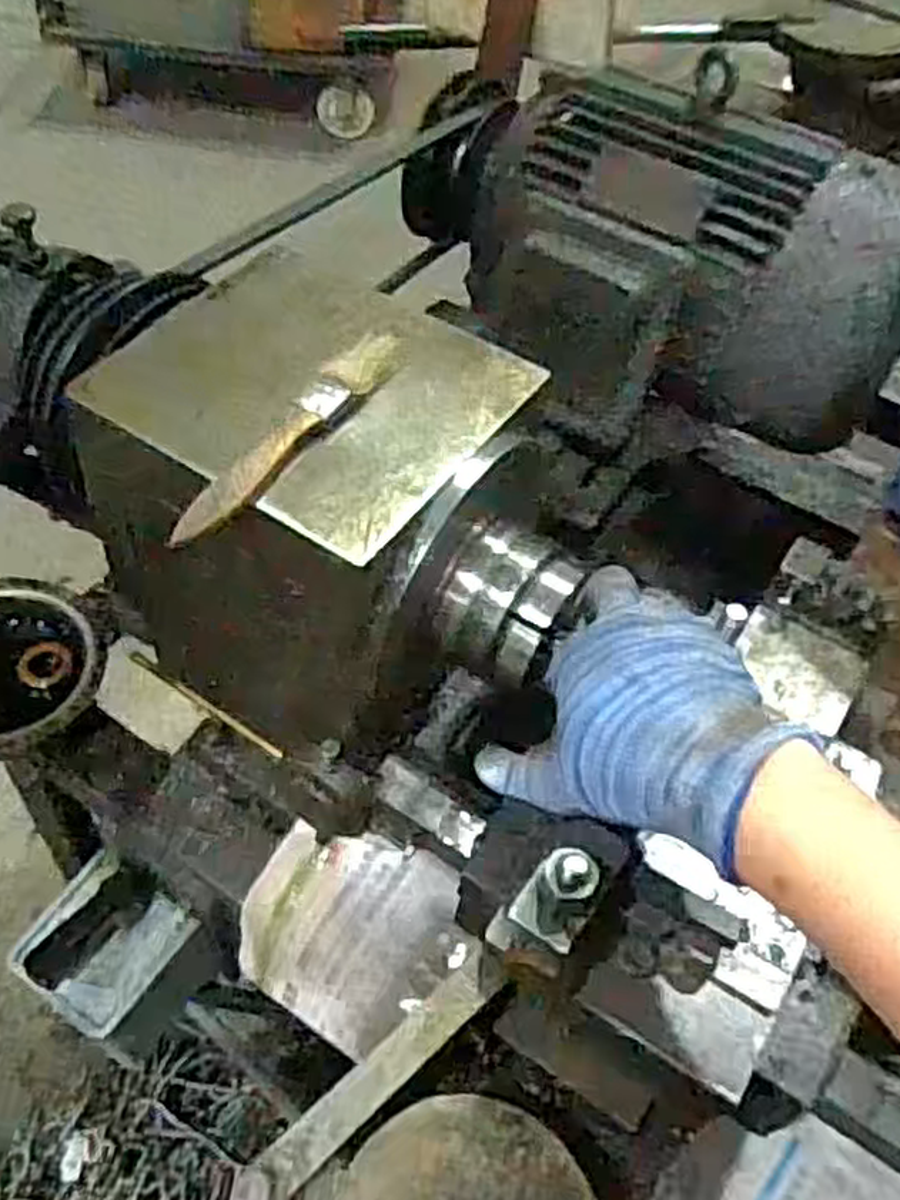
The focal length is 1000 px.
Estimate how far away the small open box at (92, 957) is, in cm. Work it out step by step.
Opposite edges: (152, 884), (51, 1011)
Real size parallel to the image plane: about 10.4 cm
Size in pixels = sqrt((152 - 51)^2 + (1011 - 884)^2) = 162 px
Depth = focal length * real size / size in pixels = 1000 * 10.4 / 162 = 64.2 cm
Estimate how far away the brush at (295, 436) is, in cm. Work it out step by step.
Opposite edges: (172, 548), (395, 334)
Real size parallel to the image plane: about 13.4 cm
Size in pixels = sqrt((395 - 172)^2 + (548 - 334)^2) = 309 px
Depth = focal length * real size / size in pixels = 1000 * 13.4 / 309 = 43.4 cm
